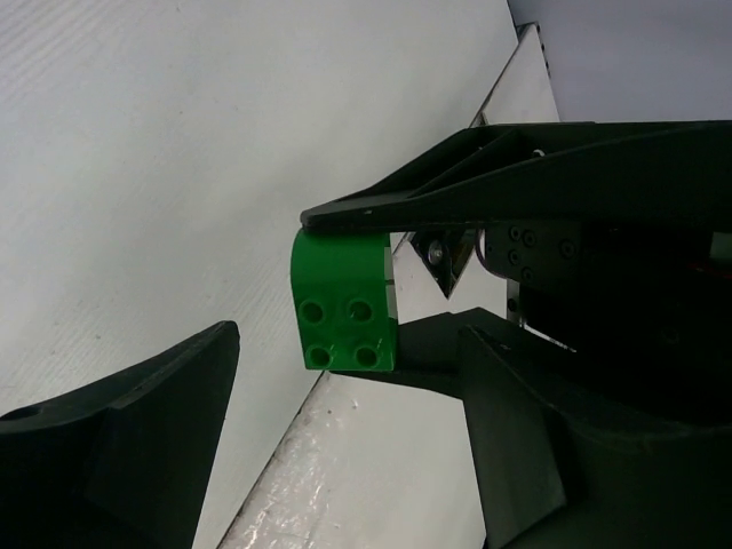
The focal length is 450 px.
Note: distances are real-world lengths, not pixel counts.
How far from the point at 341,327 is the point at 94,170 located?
0.677ft

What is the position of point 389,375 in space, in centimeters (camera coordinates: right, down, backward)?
(1.0, 3.3, -15.7)

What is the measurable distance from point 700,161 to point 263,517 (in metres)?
0.425

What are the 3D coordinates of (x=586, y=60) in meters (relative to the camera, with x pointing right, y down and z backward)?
(0.321, -0.316, -0.631)

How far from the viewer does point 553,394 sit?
0.087 meters

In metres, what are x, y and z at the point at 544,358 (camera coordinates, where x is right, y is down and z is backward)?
(0.064, 0.027, -0.154)

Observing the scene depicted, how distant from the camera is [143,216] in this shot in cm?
28.6

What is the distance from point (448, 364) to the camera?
0.509 ft

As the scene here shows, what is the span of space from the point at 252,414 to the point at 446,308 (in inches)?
11.56

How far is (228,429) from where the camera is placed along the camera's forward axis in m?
0.362

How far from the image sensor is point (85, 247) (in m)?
0.264

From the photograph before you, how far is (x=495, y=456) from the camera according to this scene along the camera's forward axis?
10.6 cm

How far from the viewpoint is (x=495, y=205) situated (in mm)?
125

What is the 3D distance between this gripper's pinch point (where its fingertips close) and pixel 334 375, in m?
0.302

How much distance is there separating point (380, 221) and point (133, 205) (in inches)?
8.22

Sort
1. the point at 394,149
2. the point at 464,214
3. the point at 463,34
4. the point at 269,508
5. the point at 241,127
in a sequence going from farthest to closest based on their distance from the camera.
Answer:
the point at 463,34 > the point at 394,149 > the point at 269,508 > the point at 241,127 > the point at 464,214

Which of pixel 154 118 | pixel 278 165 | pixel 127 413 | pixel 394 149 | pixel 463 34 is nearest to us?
pixel 127 413

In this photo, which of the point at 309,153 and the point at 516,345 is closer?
the point at 516,345

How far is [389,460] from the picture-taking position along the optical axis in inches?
21.13

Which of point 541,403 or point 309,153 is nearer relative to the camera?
point 541,403

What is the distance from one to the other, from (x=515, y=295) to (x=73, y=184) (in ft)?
0.812

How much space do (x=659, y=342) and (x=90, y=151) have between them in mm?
292

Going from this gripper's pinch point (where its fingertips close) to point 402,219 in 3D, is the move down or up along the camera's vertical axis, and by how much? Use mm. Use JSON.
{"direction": "up", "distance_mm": 36}

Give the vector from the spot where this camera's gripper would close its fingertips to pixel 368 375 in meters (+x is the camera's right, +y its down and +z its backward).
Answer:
(0.008, 0.016, -0.010)

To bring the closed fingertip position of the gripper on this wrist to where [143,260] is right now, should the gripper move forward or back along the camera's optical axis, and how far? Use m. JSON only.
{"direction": "forward", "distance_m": 0.141}

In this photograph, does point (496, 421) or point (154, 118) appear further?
point (154, 118)

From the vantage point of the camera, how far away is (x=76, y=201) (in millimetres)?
257
